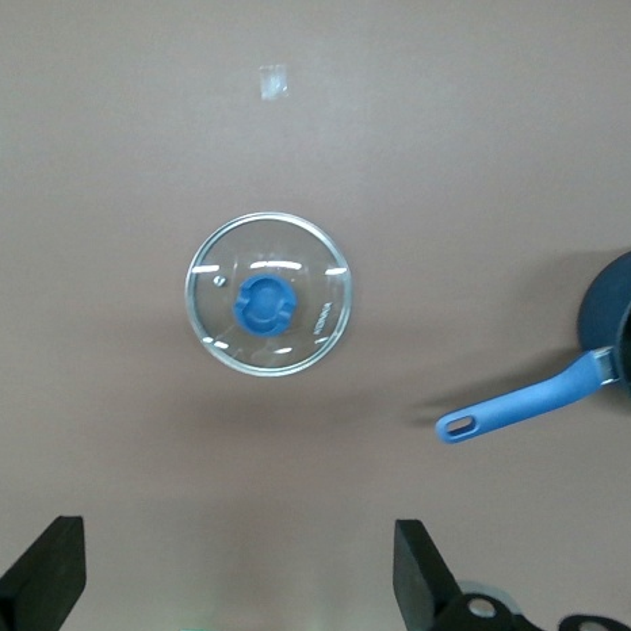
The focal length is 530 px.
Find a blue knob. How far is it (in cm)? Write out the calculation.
Position in the image: (266, 303)
Endpoints: (255, 335), (274, 275)
Size in pixels = √((274 - 255)² + (335 - 275)²) = 63 px
Physical size ≈ 6.0 cm
Distance = focal length × physical size / size in pixels = 530 × 6.0 / 63 = 50.5 cm
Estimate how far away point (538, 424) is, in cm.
57.4
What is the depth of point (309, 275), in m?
0.543
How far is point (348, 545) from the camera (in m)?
0.617
